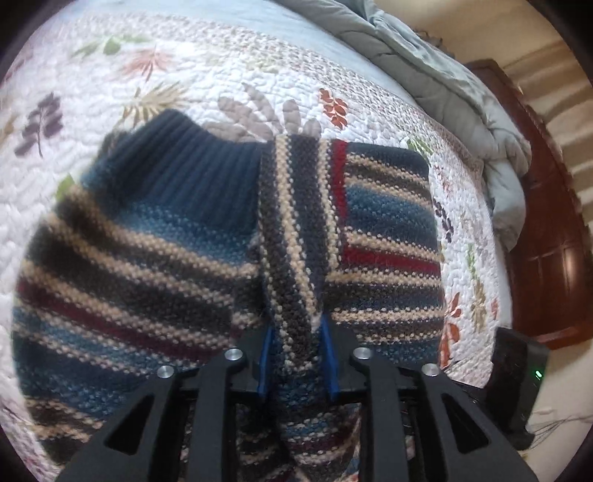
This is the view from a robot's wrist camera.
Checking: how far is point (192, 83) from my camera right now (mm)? 182 mm
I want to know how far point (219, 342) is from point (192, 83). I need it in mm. 256 mm
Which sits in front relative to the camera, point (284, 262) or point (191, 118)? point (284, 262)
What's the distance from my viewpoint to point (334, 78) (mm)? 341 mm
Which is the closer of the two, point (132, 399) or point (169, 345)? point (132, 399)
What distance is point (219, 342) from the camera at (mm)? 110 mm
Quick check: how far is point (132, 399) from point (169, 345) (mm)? 50 mm
